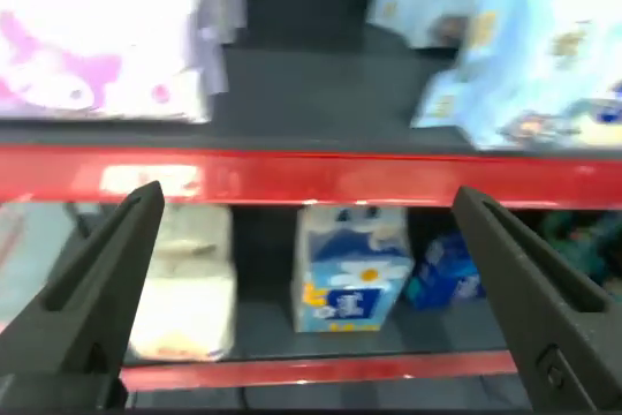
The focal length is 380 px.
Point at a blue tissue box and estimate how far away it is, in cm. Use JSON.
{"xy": [446, 280], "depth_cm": 60.1}
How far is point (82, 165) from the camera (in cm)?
27.3
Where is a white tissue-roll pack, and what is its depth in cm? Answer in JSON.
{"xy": [80, 59], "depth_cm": 23.2}
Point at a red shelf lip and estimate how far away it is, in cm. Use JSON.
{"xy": [5, 172], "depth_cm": 26.9}
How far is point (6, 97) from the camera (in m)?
0.247
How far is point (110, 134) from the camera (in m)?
0.273
